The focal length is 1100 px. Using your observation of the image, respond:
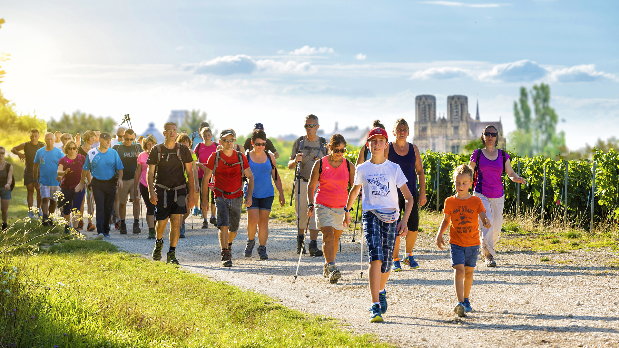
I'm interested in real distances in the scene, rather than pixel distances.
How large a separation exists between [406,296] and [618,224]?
30.0 feet

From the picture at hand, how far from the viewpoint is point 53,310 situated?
1030 cm

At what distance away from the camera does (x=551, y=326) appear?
10.1 metres

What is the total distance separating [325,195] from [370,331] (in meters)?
4.60

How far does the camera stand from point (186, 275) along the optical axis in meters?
14.5

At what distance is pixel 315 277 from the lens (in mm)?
15102

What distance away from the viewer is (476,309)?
11.4 meters

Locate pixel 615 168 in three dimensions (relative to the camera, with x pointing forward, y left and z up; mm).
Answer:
(21187, -5867, 114)

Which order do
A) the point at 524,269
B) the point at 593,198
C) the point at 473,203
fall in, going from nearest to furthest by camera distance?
the point at 473,203 < the point at 524,269 < the point at 593,198

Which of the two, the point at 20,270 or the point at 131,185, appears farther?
the point at 131,185

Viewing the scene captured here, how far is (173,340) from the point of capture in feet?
31.2

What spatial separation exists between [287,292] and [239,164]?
359cm

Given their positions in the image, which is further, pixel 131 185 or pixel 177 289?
pixel 131 185

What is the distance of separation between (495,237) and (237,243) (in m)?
7.29

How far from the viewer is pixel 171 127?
639 inches

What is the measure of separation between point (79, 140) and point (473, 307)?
20062mm

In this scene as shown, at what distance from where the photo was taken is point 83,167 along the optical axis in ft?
70.4

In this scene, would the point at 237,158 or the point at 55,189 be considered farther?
the point at 55,189

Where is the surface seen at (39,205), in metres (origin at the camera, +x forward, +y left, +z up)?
(25.02, 6.11, -0.72)

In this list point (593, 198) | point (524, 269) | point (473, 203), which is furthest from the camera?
point (593, 198)

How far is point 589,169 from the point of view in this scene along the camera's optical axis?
76.0ft

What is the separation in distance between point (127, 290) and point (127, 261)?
12.2 feet

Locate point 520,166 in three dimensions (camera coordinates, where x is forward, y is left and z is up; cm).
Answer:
(2598, -497, 18)
